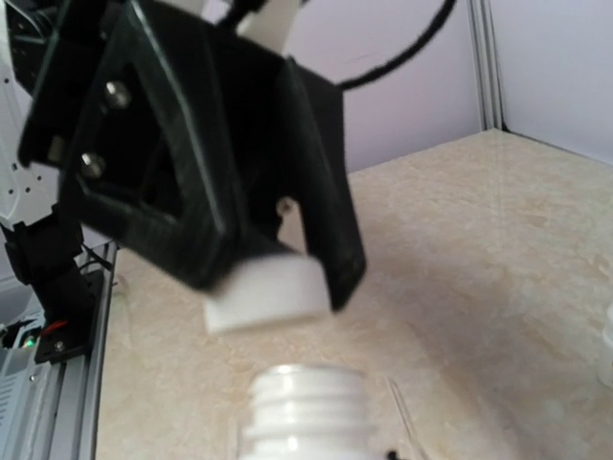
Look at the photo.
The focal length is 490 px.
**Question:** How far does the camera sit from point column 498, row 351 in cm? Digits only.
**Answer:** 37.6

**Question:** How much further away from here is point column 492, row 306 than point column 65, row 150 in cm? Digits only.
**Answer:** 28.0

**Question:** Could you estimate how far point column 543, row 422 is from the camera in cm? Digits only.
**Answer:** 30.3

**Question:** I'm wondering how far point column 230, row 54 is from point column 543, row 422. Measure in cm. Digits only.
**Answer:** 31.0

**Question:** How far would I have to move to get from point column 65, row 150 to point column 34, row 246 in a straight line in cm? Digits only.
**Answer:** 41.7

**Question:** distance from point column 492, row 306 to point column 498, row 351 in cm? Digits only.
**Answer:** 6.1

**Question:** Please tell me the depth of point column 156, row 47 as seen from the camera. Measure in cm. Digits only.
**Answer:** 10.8

